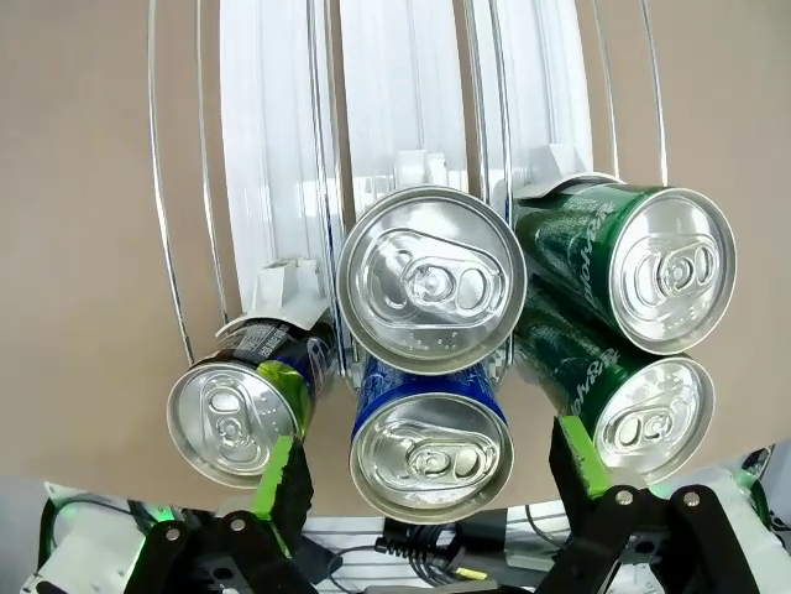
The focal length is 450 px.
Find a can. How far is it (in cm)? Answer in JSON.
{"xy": [433, 279], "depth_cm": 11.7}
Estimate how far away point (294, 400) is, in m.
0.15
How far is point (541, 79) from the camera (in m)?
0.23
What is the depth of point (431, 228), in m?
0.12
